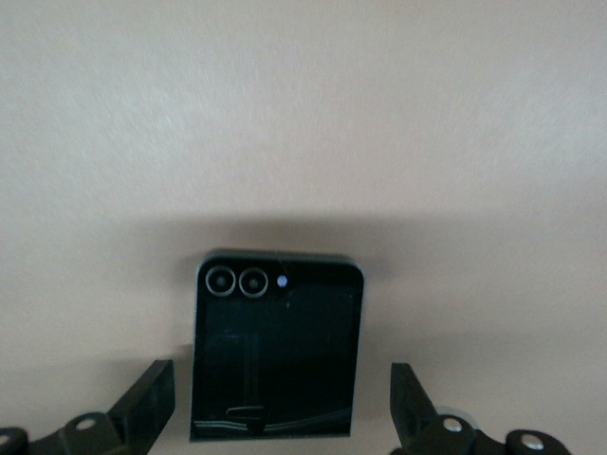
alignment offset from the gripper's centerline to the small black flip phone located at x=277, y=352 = left by 0 cm, up by 1 cm
